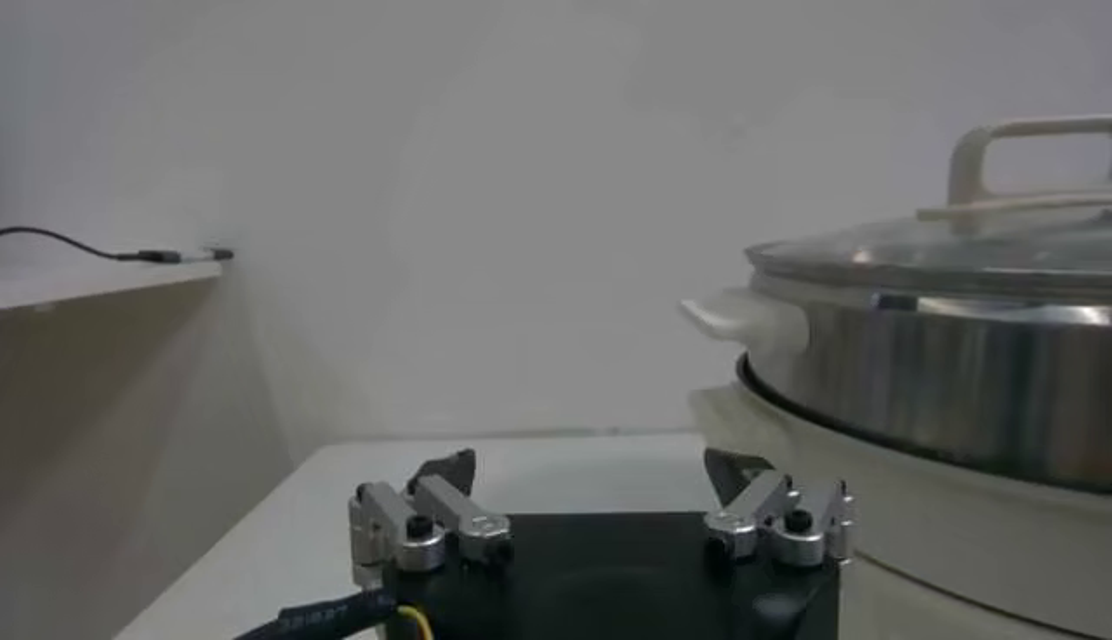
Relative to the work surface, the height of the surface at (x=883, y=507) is 124 millimetres.
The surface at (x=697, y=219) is 232 millimetres above the work surface.
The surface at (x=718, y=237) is 214 millimetres above the work surface.
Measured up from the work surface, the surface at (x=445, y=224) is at 236 millimetres.
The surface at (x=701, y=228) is 223 millimetres above the work surface.
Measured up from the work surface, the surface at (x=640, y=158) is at 297 millimetres.
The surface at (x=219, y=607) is 0 millimetres above the work surface.
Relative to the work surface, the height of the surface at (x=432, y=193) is 269 millimetres.
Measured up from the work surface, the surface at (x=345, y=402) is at 41 millimetres.
